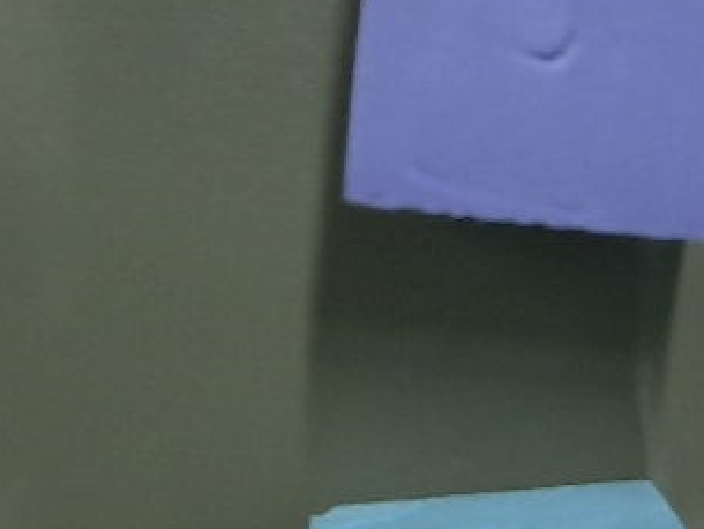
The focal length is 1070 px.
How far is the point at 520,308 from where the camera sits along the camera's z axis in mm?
186

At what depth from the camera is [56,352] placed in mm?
186

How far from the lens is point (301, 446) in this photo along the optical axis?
7.47 inches

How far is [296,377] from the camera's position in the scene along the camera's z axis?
0.188 m

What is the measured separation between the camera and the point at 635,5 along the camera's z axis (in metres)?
0.119

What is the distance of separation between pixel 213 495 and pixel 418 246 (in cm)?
5.7

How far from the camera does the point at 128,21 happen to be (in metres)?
0.176

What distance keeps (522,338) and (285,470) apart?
0.156ft

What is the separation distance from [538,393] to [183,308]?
0.064 meters

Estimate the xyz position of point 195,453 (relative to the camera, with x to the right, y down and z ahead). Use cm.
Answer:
(-2.7, 3.3, 19.0)

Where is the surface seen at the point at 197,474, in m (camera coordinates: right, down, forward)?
(-0.027, 0.036, 0.190)

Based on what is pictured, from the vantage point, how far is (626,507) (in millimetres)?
176

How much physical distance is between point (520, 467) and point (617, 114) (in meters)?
0.088

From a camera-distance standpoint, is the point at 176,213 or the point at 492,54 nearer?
the point at 492,54

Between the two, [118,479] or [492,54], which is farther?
[118,479]

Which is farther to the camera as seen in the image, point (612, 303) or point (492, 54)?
point (612, 303)

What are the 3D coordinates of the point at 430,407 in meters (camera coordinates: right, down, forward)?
(0.014, 0.025, 0.189)

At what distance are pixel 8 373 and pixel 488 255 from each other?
8.5 centimetres

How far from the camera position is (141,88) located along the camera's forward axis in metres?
0.178

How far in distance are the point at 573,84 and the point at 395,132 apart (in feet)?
0.069

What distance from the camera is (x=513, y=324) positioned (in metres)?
0.186
